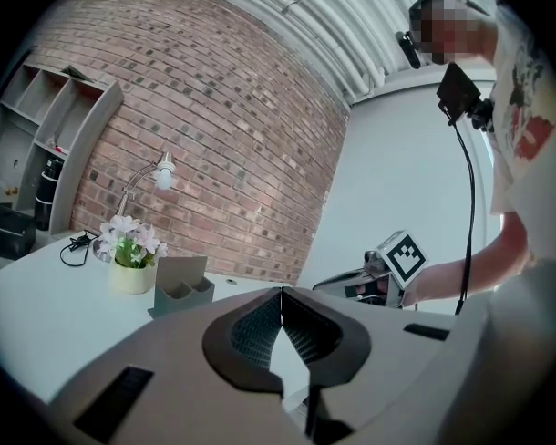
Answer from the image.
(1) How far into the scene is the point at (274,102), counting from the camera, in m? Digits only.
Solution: 0.695
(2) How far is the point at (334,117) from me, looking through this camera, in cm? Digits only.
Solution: 104.3
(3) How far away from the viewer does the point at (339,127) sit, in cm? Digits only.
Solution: 109.6
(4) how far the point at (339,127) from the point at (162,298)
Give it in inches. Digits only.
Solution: 63.7
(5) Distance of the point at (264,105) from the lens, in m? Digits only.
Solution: 0.664
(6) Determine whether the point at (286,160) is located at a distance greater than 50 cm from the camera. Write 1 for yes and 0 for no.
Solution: 1
